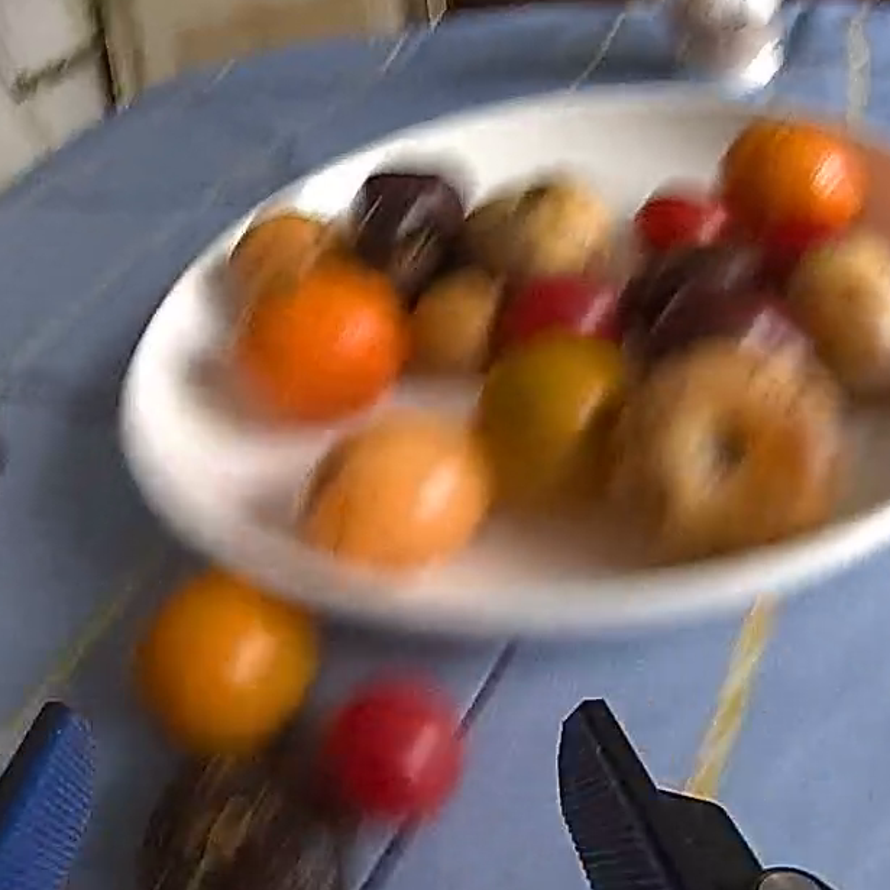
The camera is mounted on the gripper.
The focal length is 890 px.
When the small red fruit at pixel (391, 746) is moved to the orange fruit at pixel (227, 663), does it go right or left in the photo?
Left

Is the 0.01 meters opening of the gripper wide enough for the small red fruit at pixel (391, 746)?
No

